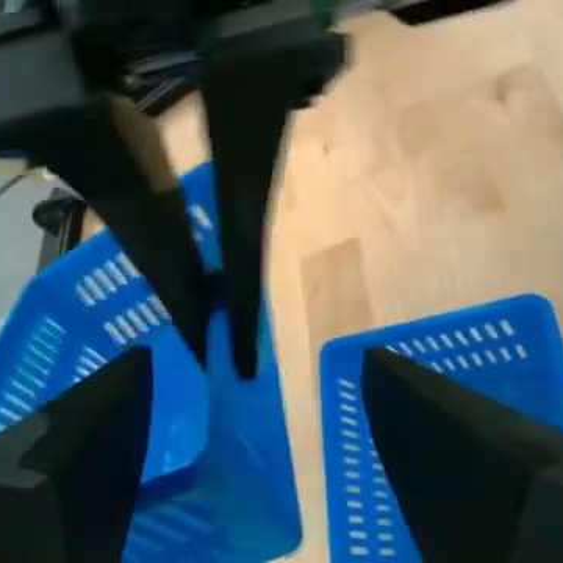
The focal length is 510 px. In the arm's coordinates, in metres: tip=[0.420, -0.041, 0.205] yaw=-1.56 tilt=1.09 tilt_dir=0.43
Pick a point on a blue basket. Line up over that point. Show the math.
Blue basket: at (493, 344)
Spot straight below the gripper: (504, 512)
Offset right in the picture ≈ 0.024 m (as if seen from straight overhead; perspective puts the point's pixel left of the landing spot)
Offset up in the picture ≈ 0.071 m
Picture right, in the arm's axes = (cos(yaw), sin(yaw)) = (cos(-1.56), sin(-1.56)) = (0.011, -1.000)
Picture up, in the arm's axes = (-sin(yaw), cos(yaw)) = (1.000, 0.011)
Move = offset right × picture right + offset up × picture up = 0.024 × (0.011, -1.000) + 0.071 × (1.000, 0.011) = (0.071, -0.023) m
New position = tip + move = (0.420, -0.041) + (0.071, -0.023) = (0.491, -0.064) m
Length of the move = √(0.071² + (-0.023)²) = 0.075 m
Lined up before moving (within 0.02 m)? 0.075 ≥ 0.02, so no
